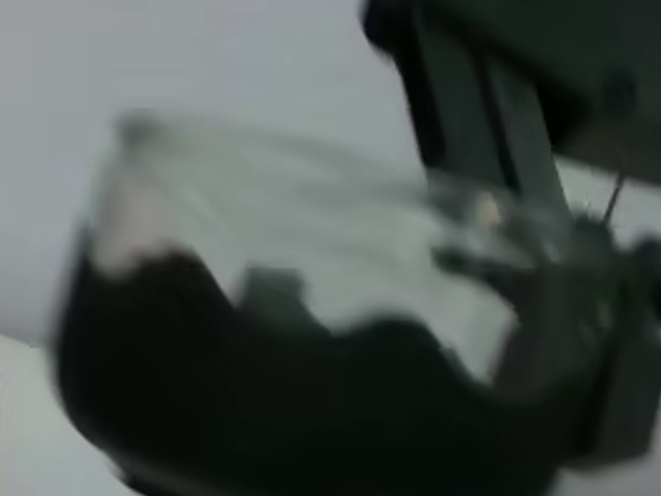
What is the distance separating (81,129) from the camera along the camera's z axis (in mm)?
853

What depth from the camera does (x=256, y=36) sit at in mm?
833

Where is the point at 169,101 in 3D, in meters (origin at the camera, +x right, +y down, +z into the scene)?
(-0.089, -0.081, 0.844)

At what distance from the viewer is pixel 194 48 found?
2.749 ft

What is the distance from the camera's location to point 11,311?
0.875m

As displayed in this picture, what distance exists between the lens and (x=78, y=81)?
84.9 centimetres

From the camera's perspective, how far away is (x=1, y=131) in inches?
33.83

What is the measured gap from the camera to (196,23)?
835 millimetres

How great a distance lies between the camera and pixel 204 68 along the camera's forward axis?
83.9 centimetres

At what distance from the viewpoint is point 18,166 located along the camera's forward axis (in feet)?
2.824
